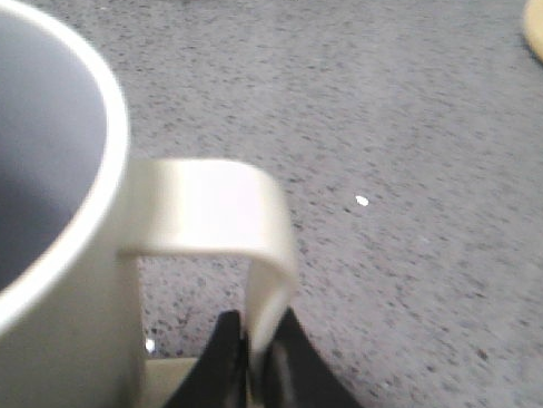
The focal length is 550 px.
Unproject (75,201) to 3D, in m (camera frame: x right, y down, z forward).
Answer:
(-0.041, -0.001, 0.114)

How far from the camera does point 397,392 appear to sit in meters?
0.185

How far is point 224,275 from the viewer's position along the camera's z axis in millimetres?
217

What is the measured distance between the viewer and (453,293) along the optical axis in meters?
0.213

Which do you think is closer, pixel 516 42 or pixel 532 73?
pixel 532 73

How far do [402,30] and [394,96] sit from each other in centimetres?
7.3

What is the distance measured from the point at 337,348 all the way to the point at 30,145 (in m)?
0.129

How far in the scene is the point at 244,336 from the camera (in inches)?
4.11

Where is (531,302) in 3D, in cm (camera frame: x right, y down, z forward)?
(9.7, 3.7, 21.0)

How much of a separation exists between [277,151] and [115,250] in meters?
0.199

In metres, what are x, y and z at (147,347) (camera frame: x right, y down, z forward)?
(-0.044, 0.051, 0.194)

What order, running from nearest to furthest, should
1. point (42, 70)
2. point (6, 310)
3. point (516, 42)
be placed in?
point (6, 310), point (42, 70), point (516, 42)

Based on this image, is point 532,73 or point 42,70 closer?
point 42,70

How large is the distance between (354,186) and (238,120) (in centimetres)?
7.5

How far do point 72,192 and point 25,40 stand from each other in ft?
0.107

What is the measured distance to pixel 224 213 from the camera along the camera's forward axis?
85mm

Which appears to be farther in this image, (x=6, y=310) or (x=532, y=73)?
(x=532, y=73)

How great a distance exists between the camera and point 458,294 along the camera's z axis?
0.212 meters

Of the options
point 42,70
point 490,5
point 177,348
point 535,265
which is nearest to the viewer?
point 42,70

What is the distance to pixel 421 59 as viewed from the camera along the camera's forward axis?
32.9 centimetres

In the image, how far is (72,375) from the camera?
3.08 inches

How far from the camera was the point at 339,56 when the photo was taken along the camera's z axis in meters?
0.333

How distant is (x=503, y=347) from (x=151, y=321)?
0.126m
